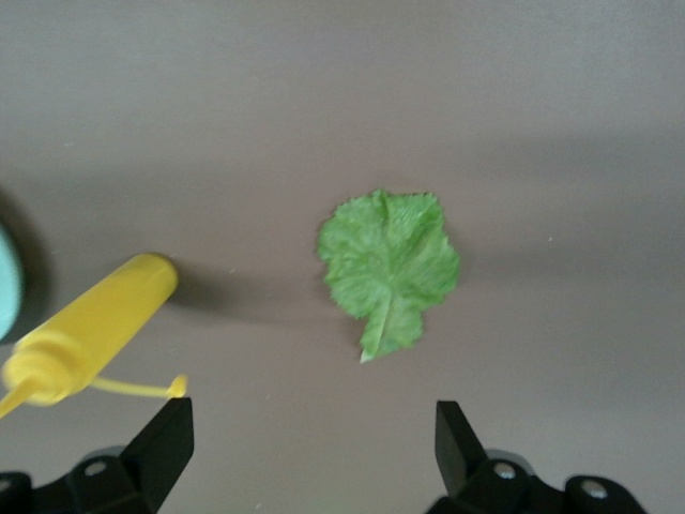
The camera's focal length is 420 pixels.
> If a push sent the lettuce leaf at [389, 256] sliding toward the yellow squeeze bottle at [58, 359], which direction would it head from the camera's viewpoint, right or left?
Left.
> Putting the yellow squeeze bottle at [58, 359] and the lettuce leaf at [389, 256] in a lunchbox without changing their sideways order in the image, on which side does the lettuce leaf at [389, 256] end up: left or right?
Right.
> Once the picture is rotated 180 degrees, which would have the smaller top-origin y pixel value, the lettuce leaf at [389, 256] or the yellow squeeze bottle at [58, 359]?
The yellow squeeze bottle.
